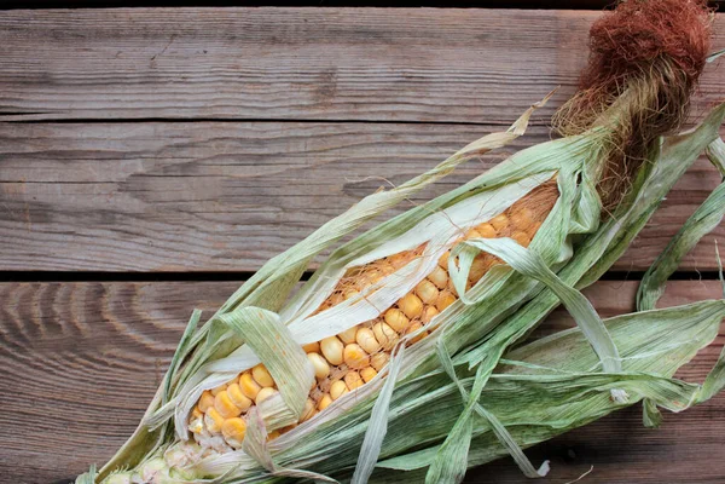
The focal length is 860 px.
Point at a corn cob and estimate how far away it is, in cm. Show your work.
Position in the image: (366, 336)
Endpoints: (199, 442), (555, 199)
Size in pixels = sqrt((555 - 199)^2 + (442 - 199)^2) = 431 px
Physical size ≈ 16.5 cm
Depth = focal length * physical size / size in pixels = 860 * 16.5 / 431 = 32.9 cm
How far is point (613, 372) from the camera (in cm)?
33.4
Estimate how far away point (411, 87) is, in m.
0.395
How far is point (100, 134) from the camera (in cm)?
39.4
